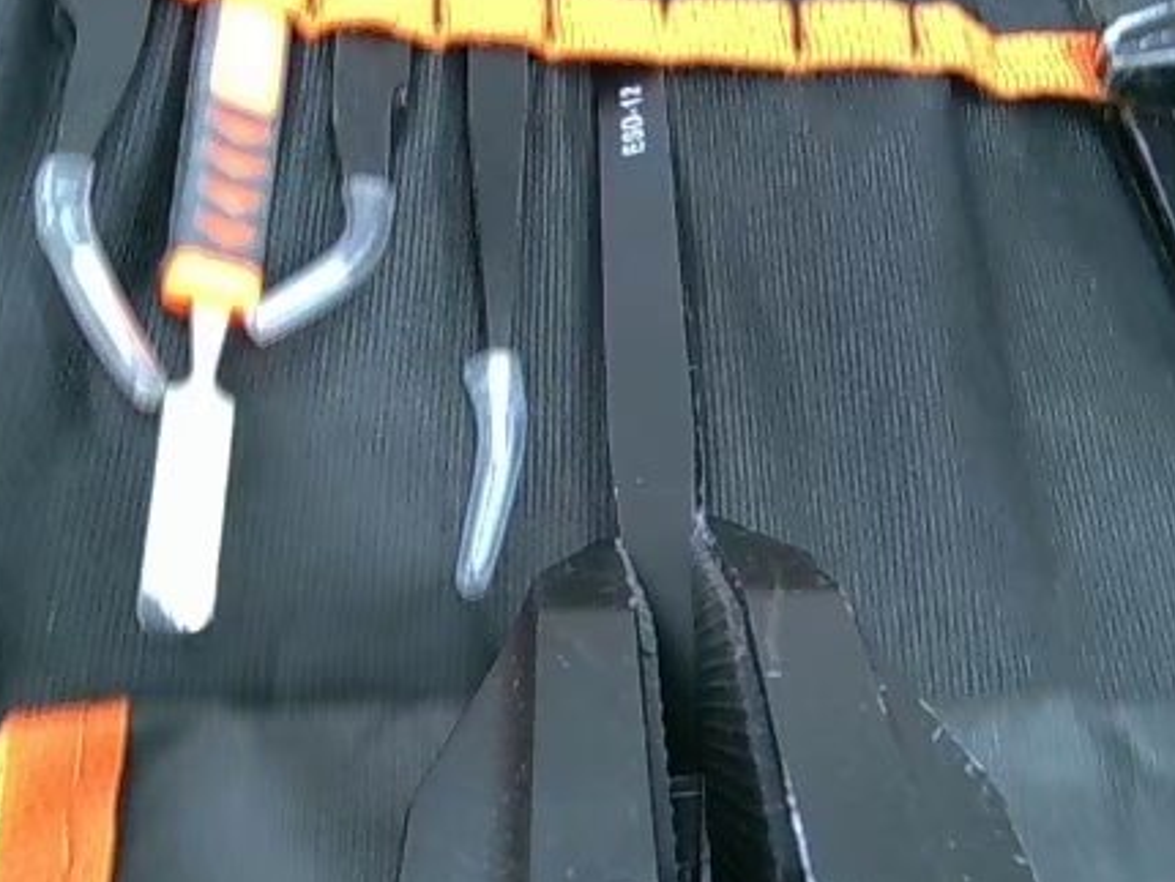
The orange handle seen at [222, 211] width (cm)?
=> about 1.0 cm
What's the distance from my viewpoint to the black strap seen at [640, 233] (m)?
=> about 0.131 m
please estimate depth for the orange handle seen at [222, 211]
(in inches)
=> about 4.7 in
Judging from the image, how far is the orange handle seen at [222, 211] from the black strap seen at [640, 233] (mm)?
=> about 48 mm
